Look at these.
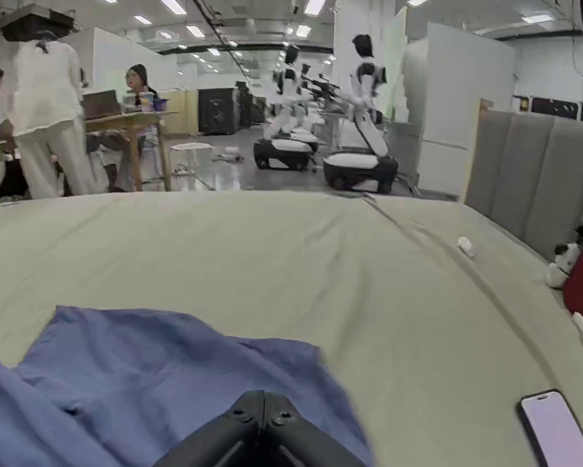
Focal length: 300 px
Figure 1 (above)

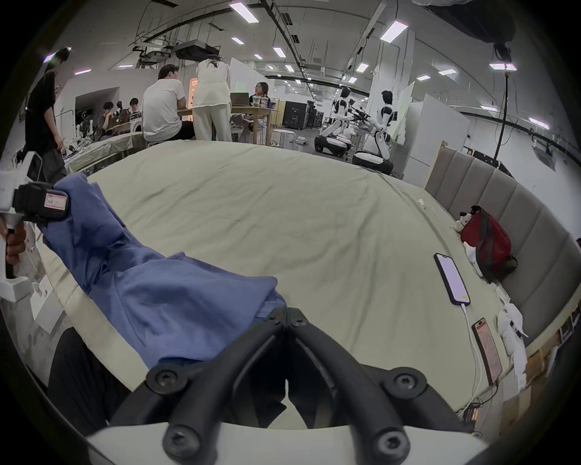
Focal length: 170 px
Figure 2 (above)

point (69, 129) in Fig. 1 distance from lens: 1.16 m.
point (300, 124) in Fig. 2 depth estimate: 6.15 m.
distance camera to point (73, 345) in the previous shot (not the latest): 0.26 m.
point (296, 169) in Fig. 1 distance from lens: 3.53 m.
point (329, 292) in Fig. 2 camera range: 0.24 m.
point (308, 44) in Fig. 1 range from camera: 6.38 m.
